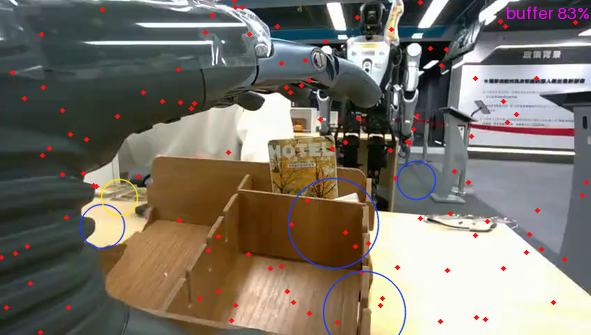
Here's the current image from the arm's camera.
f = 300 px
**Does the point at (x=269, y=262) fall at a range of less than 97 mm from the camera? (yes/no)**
no

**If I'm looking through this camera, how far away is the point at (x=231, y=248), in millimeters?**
around 229 mm

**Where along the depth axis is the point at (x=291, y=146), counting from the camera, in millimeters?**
around 246 mm

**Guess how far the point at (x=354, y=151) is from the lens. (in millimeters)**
around 2224 mm

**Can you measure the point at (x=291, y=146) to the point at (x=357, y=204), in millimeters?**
around 71 mm

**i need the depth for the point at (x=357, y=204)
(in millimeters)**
around 216 mm

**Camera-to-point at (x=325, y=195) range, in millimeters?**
around 247 mm

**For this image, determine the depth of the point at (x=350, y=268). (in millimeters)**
around 229 mm

